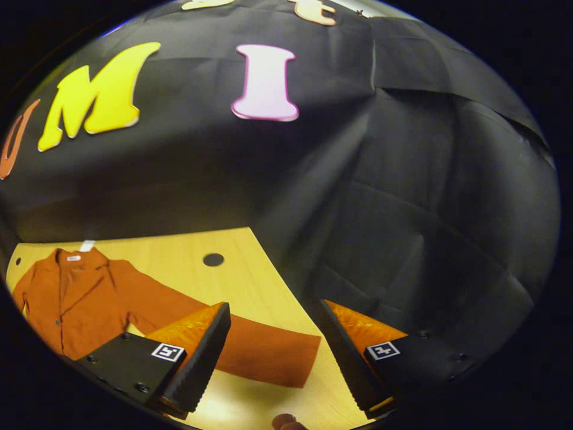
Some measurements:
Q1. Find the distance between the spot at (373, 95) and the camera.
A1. 55.2 cm

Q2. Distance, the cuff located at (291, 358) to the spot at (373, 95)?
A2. 91.2 cm

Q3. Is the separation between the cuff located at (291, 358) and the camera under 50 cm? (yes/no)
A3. yes

